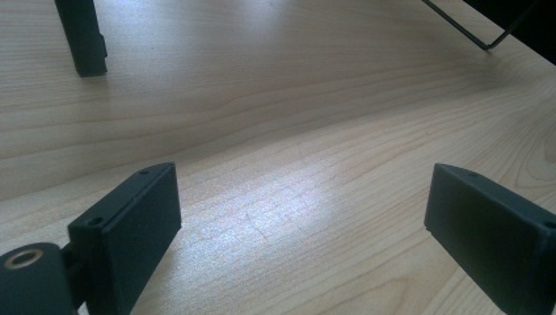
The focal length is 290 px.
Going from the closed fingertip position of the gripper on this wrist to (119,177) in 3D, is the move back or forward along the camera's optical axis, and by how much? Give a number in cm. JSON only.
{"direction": "back", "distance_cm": 2.4}

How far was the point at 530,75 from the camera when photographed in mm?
282

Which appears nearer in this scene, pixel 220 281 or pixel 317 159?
pixel 220 281

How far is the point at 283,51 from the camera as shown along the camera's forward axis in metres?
0.168

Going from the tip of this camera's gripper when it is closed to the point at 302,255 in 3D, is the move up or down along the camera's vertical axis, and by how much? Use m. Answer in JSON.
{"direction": "down", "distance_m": 0.024}

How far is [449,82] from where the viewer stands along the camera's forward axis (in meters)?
0.212

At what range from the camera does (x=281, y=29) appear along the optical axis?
7.25 inches

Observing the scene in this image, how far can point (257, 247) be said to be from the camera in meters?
0.089

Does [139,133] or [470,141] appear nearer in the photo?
[139,133]

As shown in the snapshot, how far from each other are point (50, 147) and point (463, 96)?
0.240 metres

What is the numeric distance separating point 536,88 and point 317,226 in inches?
11.54

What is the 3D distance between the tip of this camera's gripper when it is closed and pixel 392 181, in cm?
4.3

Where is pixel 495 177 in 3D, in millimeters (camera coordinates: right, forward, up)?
(116, 151, -11)

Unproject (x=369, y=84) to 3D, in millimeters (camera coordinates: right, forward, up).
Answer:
(55, 173, 45)

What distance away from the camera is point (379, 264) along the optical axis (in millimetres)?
98

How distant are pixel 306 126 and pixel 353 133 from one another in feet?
0.082

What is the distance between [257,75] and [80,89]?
7.7 cm

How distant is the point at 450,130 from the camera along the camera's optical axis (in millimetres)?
168

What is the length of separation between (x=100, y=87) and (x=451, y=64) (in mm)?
253

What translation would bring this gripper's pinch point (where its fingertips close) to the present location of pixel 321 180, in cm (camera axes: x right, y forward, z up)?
(0.8, 0.0, -0.2)

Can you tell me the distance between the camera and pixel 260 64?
15.2 centimetres

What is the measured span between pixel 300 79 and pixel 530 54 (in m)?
0.342

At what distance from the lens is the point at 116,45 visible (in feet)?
0.420

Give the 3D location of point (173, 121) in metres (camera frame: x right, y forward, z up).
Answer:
(-0.041, 0.110, 0.014)

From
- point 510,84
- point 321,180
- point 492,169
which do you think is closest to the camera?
point 321,180

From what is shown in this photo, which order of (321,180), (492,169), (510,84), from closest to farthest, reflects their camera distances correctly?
(321,180) < (492,169) < (510,84)
